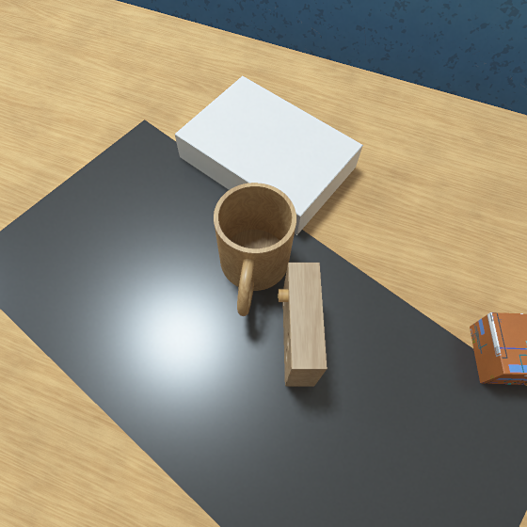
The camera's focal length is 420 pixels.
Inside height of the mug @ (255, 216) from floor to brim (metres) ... 0.077 meters
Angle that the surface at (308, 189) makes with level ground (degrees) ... 0 deg
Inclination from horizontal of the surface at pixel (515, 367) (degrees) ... 0 deg
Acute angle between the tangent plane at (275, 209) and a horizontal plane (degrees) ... 90 deg
